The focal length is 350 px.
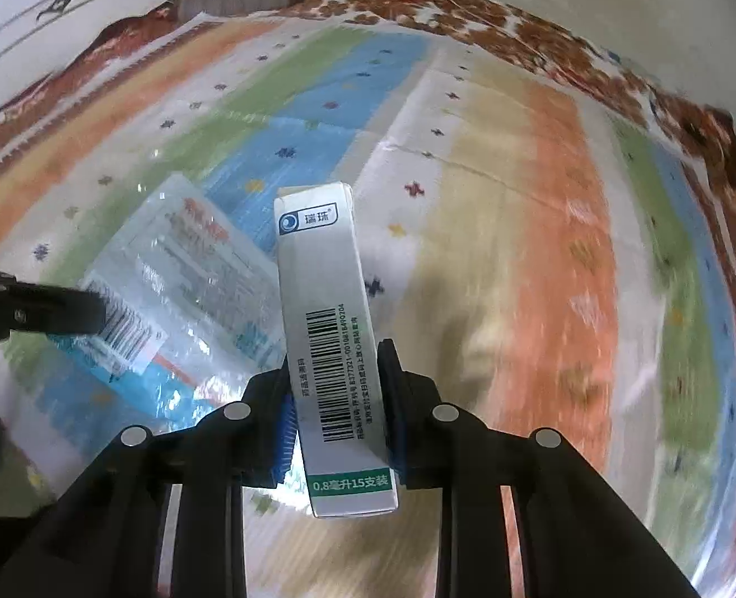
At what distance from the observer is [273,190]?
306 millimetres

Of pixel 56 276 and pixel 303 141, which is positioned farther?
pixel 303 141

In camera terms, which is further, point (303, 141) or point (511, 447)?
point (303, 141)

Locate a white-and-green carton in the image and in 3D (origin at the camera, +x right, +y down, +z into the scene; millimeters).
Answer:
(330, 341), at (-10, 11, 91)

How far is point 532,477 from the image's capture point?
0.062m

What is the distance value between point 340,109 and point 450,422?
41.2 cm

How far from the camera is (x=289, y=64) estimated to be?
456 millimetres

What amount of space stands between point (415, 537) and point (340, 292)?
0.567 feet

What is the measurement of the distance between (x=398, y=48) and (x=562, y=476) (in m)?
0.668

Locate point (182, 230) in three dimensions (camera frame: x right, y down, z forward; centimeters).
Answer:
(-8.3, -2.9, 13.6)

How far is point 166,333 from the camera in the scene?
0.137 meters

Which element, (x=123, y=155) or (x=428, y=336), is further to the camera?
(x=123, y=155)

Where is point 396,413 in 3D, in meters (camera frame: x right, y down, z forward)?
(0.007, 0.028, 0.081)

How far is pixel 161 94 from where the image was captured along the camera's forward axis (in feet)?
1.318

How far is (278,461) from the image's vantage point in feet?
0.232

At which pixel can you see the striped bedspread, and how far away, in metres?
(539,191), 0.340 metres

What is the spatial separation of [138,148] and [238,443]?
0.424 metres

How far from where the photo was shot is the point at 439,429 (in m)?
0.075

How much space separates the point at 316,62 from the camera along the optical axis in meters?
0.460
